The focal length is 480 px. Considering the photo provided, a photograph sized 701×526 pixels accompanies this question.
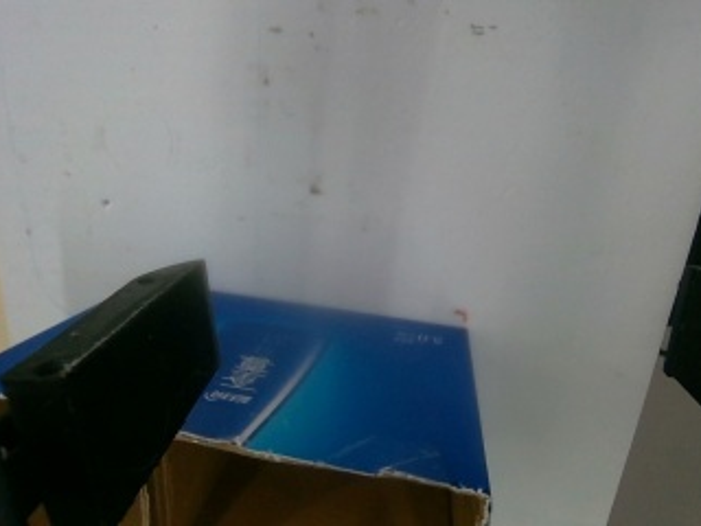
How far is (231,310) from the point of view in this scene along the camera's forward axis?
0.337 meters

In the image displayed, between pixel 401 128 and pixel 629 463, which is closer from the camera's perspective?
pixel 401 128

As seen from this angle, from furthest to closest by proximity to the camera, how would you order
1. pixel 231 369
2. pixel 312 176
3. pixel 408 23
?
pixel 312 176, pixel 408 23, pixel 231 369

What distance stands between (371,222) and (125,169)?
0.579 feet

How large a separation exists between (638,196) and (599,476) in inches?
8.73

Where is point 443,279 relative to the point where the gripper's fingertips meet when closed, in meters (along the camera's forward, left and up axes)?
(0.220, -0.046, -0.004)

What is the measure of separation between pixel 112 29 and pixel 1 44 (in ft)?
0.262

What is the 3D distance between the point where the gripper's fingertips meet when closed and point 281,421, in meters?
0.135

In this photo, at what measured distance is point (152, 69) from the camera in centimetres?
32.4

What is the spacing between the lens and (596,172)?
294 mm

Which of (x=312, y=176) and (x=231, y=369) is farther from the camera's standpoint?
(x=312, y=176)

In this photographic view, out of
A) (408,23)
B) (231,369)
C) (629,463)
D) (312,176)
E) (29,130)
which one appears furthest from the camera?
(629,463)

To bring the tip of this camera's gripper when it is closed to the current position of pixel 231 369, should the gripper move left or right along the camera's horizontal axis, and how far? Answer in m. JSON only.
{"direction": "left", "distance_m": 0.083}

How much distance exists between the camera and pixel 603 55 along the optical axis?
275 mm

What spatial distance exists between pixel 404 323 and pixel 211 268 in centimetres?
14.6

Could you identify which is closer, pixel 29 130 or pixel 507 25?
pixel 507 25

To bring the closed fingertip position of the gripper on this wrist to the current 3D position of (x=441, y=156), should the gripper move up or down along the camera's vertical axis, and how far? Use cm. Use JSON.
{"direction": "up", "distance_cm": 7.7}

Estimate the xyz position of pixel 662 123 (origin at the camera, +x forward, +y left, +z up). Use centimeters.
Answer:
(28.0, -19.5, 8.7)

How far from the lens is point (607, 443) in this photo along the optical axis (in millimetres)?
348

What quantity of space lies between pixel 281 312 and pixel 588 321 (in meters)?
0.217

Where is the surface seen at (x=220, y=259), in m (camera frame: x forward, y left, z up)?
(0.355, 0.094, 0.002)

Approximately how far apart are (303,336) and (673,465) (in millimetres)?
361

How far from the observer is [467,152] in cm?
30.5

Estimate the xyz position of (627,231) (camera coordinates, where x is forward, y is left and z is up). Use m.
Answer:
(0.302, -0.185, 0.021)

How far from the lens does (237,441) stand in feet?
0.671

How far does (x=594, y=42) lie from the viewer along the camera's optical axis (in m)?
0.274

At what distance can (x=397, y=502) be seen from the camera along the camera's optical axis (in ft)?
0.992
